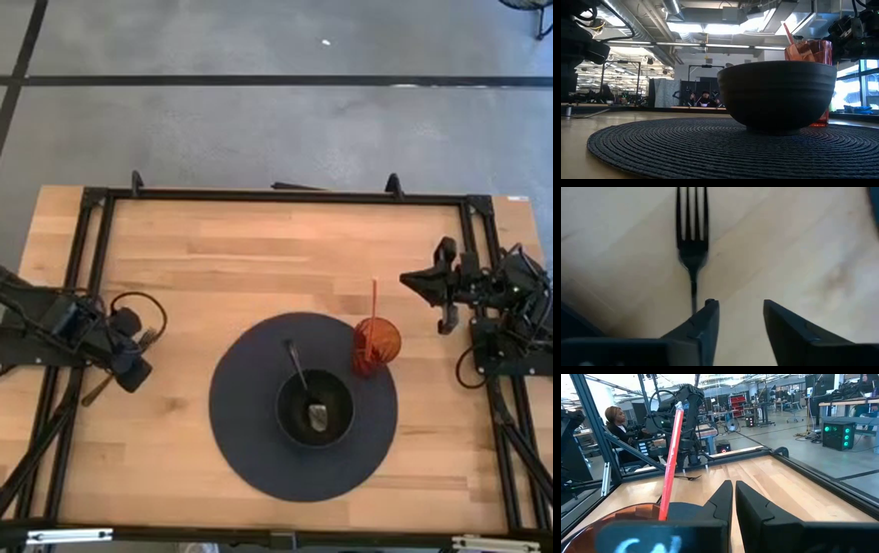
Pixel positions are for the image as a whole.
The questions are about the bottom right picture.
Quick one: depth of the spot at pixel (x=812, y=462)? [m]
2.38 metres.
Could you estimate how far the spot at pixel (x=869, y=428) is from the camera? [m]
2.76 metres.
How much more depth does the spot at pixel (x=798, y=451) have than the spot at pixel (x=604, y=426)? [m]
2.23 metres.
Between the spot at pixel (x=834, y=436) and the spot at pixel (x=616, y=384), which is at greater depth?
The spot at pixel (x=616, y=384).
For this image, determine the depth of the spot at pixel (x=820, y=467). [m]
2.20 metres.
